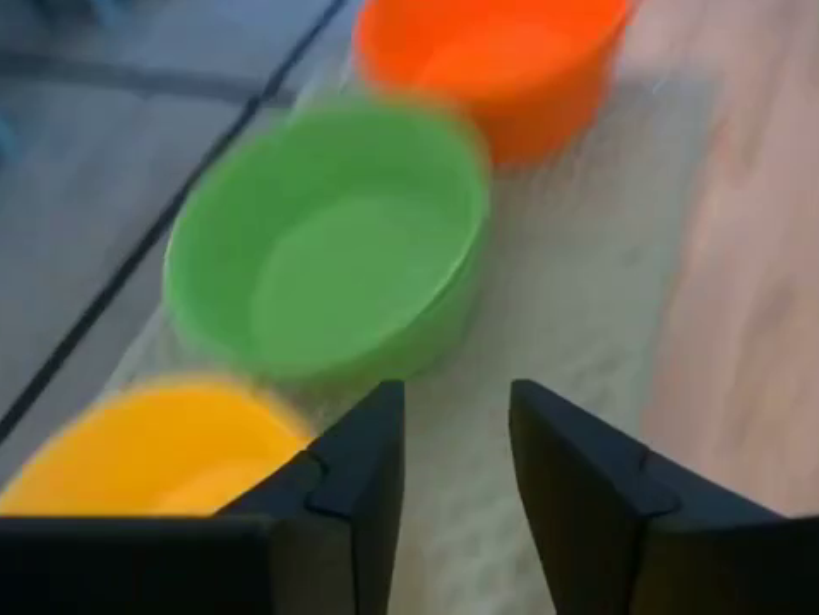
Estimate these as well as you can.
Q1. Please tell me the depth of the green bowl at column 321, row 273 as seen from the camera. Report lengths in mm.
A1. 228mm.

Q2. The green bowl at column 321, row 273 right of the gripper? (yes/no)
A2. No.

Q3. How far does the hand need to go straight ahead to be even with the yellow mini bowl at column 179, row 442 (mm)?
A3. 55mm.

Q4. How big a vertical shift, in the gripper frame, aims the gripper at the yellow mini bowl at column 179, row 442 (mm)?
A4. Down: 44mm.

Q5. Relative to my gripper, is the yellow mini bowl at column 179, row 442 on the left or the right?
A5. Left.

